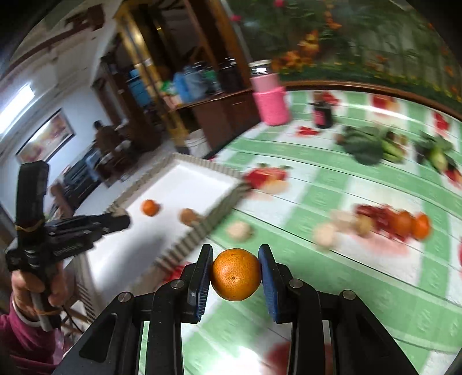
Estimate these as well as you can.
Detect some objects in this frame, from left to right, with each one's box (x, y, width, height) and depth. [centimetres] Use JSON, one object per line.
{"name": "white tray", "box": [77, 154, 171, 164], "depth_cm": 25.2}
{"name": "brown round ball", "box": [179, 208, 21, 18], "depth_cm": 25.8}
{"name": "white bucket", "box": [185, 129, 26, 29], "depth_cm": 188.3}
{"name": "wooden cabinet", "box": [190, 90, 70, 60], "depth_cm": 142.7}
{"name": "pink thermos bottle", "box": [249, 60, 41, 66], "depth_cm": 38.4}

